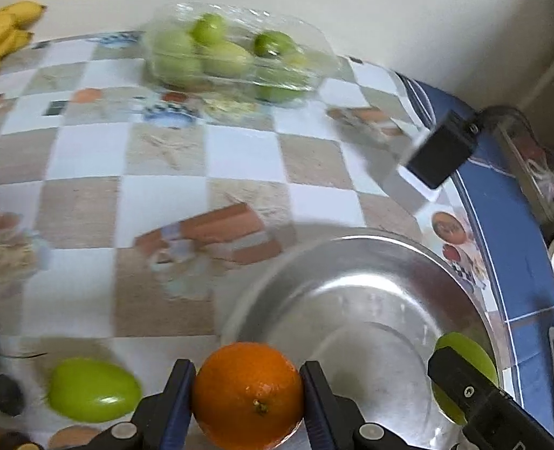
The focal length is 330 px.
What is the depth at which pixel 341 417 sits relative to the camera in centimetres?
7.5

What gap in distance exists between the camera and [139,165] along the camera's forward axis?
245 mm

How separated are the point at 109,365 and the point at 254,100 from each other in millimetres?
276

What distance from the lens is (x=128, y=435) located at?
6.1 centimetres

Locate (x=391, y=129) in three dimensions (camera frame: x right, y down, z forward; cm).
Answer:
(13.9, -11.8, 37.5)

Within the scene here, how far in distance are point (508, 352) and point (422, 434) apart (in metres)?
0.149

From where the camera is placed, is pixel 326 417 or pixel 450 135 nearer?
pixel 326 417

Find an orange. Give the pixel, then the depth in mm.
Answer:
(247, 397), 88 mm

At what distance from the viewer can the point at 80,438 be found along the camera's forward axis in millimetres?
139

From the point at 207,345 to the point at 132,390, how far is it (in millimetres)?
59

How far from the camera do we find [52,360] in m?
0.157

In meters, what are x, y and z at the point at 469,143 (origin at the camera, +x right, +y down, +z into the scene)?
(0.162, -0.075, 0.243)

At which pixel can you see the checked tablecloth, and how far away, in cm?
(183, 154), 26.3 cm

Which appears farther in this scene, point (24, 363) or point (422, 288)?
point (422, 288)

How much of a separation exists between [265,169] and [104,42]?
27.8cm

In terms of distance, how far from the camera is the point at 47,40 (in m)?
0.318

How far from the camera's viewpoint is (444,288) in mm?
247

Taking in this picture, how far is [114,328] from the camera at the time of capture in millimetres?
181

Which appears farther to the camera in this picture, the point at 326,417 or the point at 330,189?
the point at 330,189
